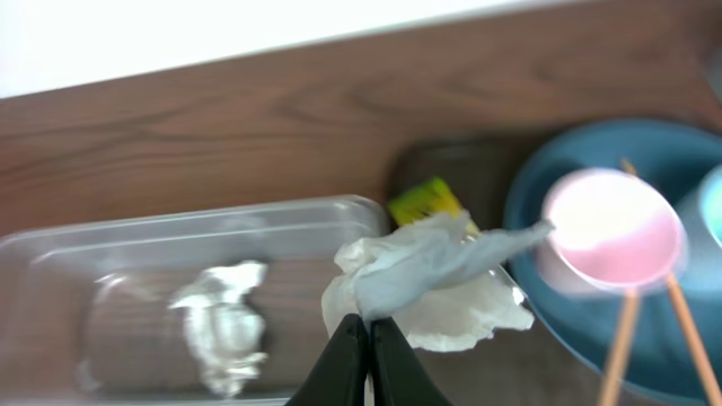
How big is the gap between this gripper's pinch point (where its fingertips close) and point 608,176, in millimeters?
222

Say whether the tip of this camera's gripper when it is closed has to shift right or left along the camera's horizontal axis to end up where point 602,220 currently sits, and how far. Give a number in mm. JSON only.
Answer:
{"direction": "right", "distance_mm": 163}

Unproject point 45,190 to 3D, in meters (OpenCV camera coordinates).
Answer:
(-0.388, -0.017, 0.442)

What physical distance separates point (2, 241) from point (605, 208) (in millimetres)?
452

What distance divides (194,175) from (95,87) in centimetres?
24.6

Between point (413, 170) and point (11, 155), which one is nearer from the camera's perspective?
point (413, 170)

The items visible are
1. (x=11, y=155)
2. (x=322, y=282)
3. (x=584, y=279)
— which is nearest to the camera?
(x=584, y=279)

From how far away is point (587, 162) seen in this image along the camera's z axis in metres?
0.310

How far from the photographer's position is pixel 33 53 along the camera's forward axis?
469 millimetres

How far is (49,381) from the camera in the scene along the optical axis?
0.324 m

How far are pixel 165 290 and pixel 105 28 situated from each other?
0.331 m

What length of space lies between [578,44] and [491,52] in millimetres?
93

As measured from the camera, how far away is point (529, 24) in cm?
42.5

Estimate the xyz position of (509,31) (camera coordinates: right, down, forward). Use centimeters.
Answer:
(17.0, -20.2, 42.6)

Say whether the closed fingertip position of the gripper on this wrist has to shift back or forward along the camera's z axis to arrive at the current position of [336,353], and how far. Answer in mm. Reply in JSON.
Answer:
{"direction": "back", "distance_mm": 22}

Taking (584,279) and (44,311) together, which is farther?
(44,311)

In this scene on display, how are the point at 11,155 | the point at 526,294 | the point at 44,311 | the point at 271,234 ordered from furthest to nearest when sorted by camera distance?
the point at 11,155
the point at 44,311
the point at 271,234
the point at 526,294

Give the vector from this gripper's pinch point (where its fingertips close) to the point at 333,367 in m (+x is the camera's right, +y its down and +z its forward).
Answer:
(-0.005, -0.003, -0.027)

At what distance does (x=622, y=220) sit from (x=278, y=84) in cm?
38.3

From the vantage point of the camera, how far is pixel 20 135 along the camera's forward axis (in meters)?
0.491

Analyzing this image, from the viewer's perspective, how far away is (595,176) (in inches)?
9.41

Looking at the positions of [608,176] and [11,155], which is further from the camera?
[11,155]

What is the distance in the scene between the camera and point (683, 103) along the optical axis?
35.0 centimetres

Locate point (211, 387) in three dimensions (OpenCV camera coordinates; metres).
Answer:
(-0.119, 0.144, 0.285)

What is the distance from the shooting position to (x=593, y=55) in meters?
0.392

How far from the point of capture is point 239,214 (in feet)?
0.886

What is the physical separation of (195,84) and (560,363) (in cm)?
50.4
